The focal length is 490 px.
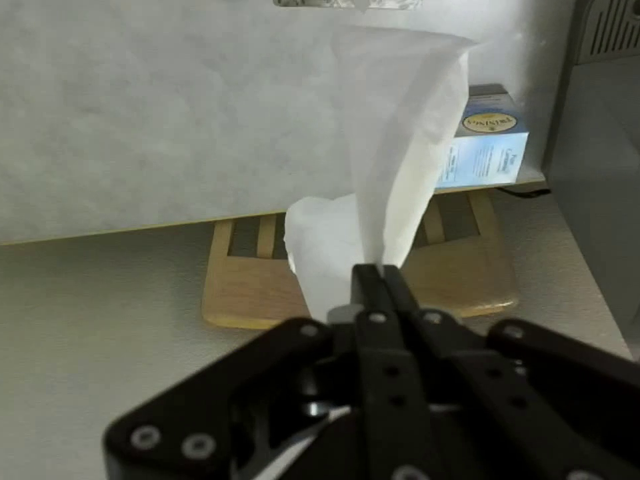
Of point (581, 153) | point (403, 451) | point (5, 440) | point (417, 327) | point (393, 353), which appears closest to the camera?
point (403, 451)

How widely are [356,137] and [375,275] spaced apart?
56 mm

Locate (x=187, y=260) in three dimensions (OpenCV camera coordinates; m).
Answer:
(-0.233, 0.036, 0.842)

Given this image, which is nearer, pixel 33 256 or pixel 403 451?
pixel 403 451

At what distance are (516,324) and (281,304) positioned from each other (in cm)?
57.4

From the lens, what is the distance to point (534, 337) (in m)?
0.120

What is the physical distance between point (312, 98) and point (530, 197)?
0.339m

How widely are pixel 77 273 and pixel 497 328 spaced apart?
35.76 inches

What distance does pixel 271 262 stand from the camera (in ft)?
2.346

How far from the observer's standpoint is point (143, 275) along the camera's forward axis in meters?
0.843

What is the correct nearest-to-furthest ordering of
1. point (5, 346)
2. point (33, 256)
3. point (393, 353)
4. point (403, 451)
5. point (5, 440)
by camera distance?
point (403, 451)
point (393, 353)
point (5, 440)
point (5, 346)
point (33, 256)

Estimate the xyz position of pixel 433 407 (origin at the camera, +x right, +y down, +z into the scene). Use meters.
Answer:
(0.022, 0.033, 0.099)

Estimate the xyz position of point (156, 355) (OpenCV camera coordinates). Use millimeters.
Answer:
(-249, 175, 730)

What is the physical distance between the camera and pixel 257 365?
4.13 inches

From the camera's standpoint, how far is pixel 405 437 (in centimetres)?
7.8

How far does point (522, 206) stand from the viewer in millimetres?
758

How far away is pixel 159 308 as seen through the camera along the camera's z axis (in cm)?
78.6

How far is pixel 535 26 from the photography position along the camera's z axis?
0.514 meters

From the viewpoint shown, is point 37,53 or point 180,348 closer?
point 37,53

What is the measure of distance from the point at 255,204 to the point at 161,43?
25.2 centimetres

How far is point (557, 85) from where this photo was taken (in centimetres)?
56.0

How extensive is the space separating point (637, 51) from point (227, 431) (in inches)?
22.47

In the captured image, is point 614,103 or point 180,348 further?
point 180,348
